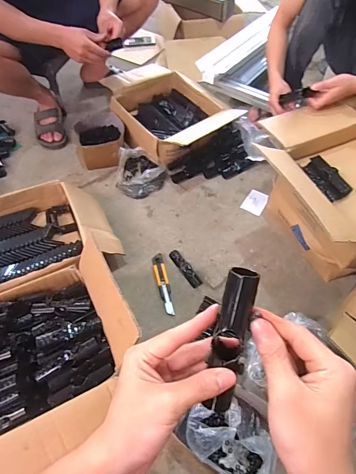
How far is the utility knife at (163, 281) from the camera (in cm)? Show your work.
Opposite edges: (155, 255), (170, 316)
Actual span parallel to the image plane ≈ 17.2 cm
Span in pixels = sqrt((170 - 155)^2 + (316 - 255)^2) = 63 px
Focal length ≈ 340 px
Distance from the camera = focal length * actual span / span in pixels = 340 * 17.2 / 63 = 92.8 cm
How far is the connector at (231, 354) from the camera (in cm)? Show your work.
Opposite edges: (243, 268), (215, 412)
Actual span parallel to the image plane ≈ 13.4 cm
Span in pixels = sqrt((243 - 215)^2 + (412 - 268)^2) = 147 px
Distance from the camera = focal length * actual span / span in pixels = 340 * 13.4 / 147 = 31.0 cm
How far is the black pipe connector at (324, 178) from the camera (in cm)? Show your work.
Opposite edges: (310, 158), (345, 197)
Actual span parallel to the image plane ≈ 13.5 cm
Span in pixels = sqrt((345 - 310)^2 + (197 - 158)^2) = 52 px
Distance from the camera = focal length * actual span / span in pixels = 340 * 13.5 / 52 = 88.3 cm
